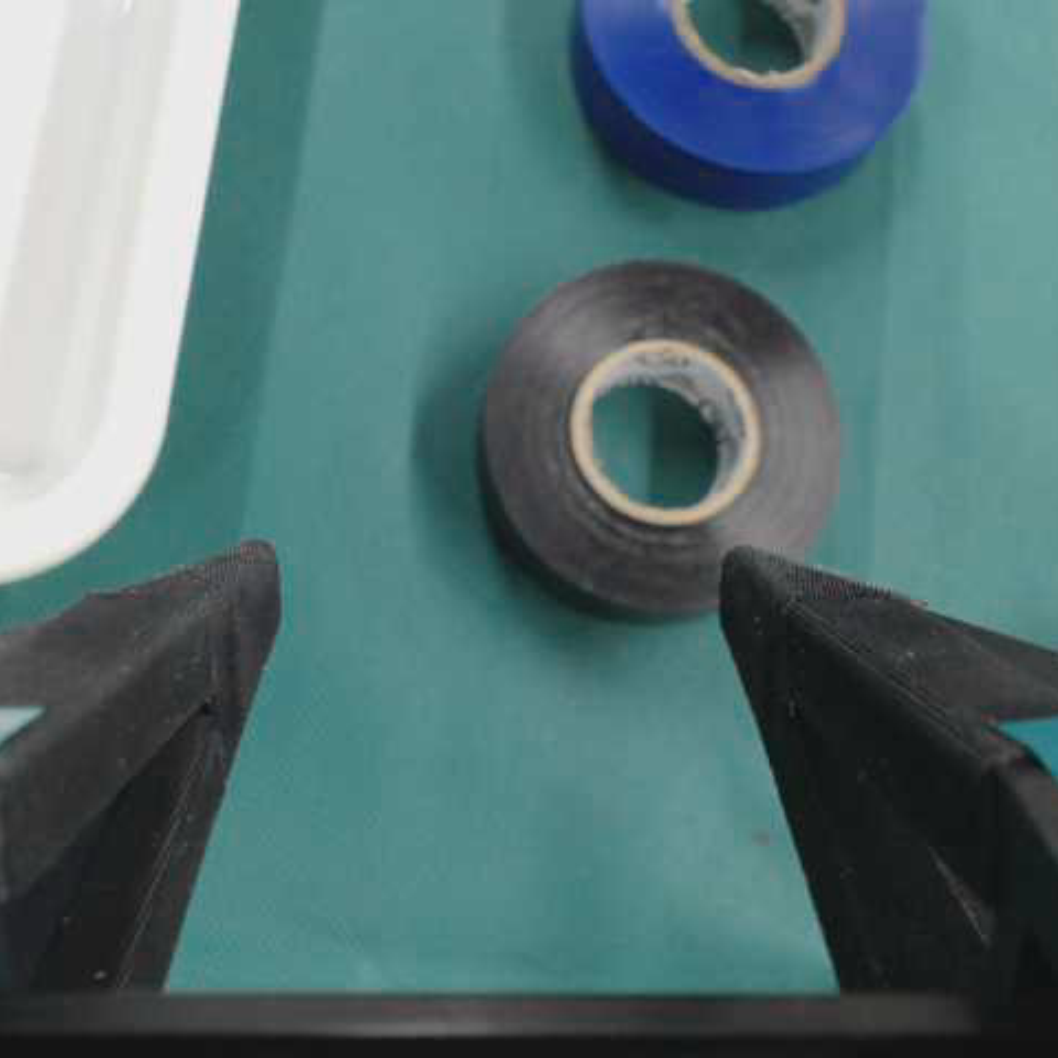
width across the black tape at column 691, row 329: 6.9 centimeters
